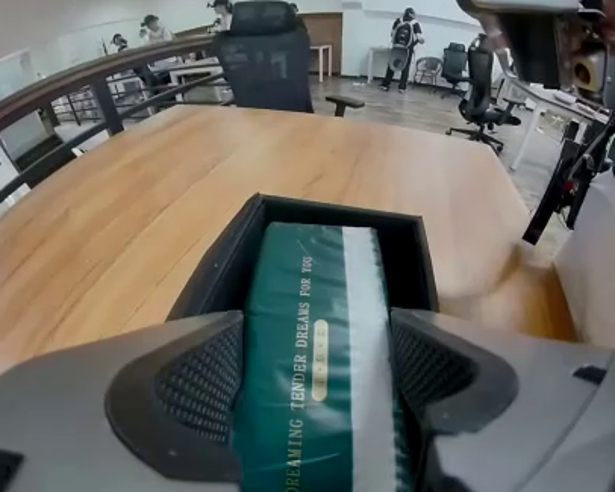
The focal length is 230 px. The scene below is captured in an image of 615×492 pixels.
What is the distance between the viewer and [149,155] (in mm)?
409

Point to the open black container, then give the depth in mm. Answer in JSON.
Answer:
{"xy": [215, 259], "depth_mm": 131}

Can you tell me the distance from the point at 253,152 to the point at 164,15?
6661mm

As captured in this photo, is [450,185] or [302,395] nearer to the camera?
[302,395]

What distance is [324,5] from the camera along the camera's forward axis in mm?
2882

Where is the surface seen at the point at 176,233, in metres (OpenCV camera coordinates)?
(-0.165, -0.011, 0.268)

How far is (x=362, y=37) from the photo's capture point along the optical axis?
3.158 metres

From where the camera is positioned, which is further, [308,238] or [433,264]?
[433,264]

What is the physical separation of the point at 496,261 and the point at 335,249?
0.248m

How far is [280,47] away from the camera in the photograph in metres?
0.870

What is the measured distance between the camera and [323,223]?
17.0 cm

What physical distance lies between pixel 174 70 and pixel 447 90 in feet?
14.979

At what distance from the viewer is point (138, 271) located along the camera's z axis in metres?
0.230

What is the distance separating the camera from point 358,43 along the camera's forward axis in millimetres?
3279

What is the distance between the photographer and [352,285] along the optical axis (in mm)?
101

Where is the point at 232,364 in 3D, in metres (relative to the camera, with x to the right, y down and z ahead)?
(-0.029, 0.046, 0.084)

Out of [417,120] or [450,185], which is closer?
[450,185]

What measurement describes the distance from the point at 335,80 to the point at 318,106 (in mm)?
1738
